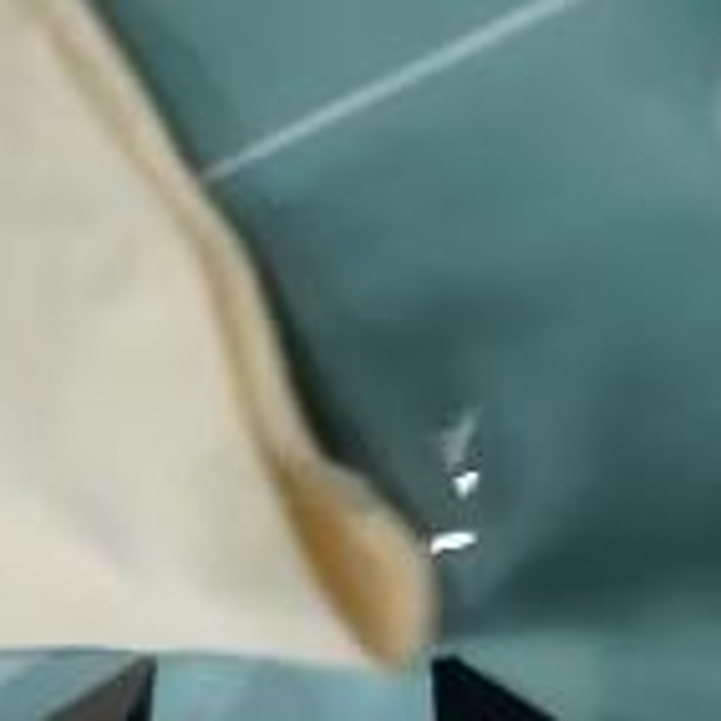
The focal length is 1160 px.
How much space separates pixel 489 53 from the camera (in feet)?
0.400

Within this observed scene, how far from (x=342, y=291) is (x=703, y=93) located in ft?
0.165

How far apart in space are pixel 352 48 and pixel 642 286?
41mm

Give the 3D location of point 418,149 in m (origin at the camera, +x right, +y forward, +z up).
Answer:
(0.006, 0.132, 0.023)

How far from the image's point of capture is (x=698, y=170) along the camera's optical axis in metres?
0.121

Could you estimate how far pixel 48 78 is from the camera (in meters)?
0.143

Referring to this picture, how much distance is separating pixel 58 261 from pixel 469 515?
6.7cm

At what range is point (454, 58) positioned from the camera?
124 millimetres

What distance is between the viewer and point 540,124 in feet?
0.409

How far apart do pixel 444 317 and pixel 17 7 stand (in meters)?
0.062

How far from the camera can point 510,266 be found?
0.137 m

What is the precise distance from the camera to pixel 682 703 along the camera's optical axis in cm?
17.0

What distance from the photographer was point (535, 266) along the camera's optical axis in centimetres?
13.5

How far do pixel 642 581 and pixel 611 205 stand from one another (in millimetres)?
58

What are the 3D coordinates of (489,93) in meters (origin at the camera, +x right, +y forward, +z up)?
(0.013, 0.125, 0.027)

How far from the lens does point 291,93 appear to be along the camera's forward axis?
0.134 meters

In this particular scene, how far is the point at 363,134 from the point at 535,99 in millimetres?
21

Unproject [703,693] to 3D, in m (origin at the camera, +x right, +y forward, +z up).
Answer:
(0.049, 0.168, -0.048)
